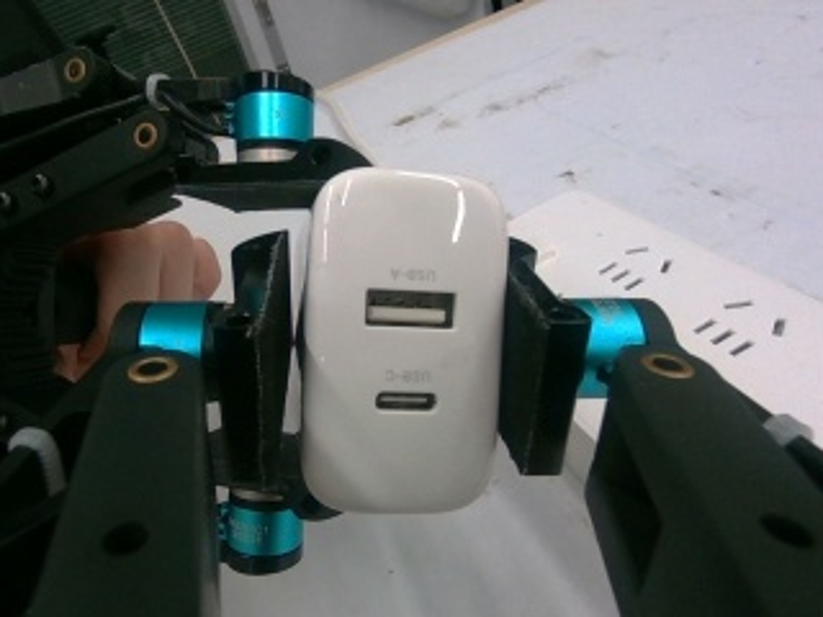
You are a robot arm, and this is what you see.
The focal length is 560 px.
Is it correct to say that the power strip sits farther from the camera than the white charger?
Answer:
yes
Suppose the arm on whichever side of the frame is closer handles the power strip. Is that the right-side arm?
Answer:
yes
To check whether a tray fits between them, you run a ruler from the white charger toward the power strip. Which way in the picture does it point, right or left?
Answer:
right
